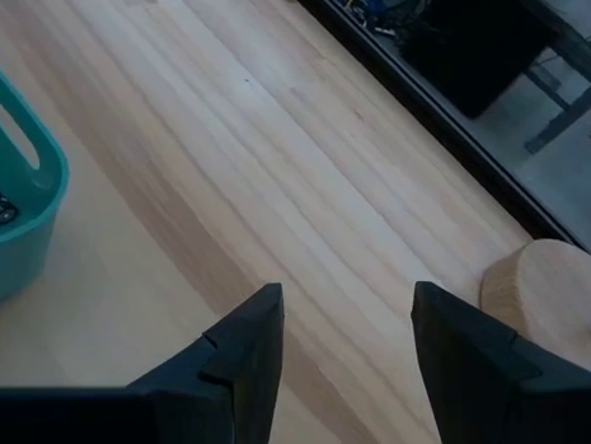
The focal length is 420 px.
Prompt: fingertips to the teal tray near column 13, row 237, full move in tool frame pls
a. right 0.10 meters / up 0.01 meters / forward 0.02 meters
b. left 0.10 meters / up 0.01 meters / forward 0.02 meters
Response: b. left 0.10 meters / up 0.01 meters / forward 0.02 meters

